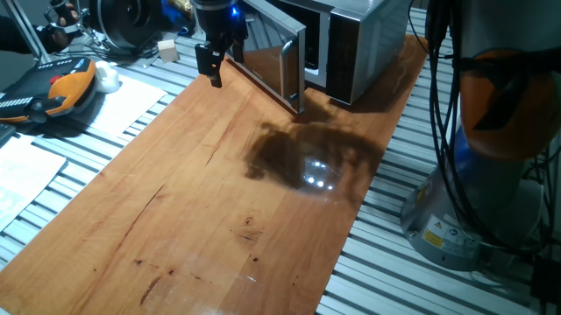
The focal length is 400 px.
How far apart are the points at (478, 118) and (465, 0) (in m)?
0.14
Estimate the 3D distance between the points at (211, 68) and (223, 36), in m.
0.07
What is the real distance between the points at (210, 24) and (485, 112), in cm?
46.9
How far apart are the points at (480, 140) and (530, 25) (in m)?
0.14
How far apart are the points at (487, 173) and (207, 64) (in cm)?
49.7
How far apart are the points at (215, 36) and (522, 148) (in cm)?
52.3
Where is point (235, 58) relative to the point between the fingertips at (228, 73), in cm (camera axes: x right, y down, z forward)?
1.2, -3.6, 2.2
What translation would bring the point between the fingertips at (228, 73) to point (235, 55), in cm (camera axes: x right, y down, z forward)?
1.3, -4.1, 1.6
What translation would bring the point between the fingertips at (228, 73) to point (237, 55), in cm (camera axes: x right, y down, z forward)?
1.9, -4.0, 1.2
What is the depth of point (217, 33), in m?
0.72
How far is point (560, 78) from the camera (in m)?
0.46
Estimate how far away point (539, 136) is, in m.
0.48
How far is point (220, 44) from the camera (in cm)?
75.4
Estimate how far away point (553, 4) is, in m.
0.43
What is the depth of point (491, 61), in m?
0.47
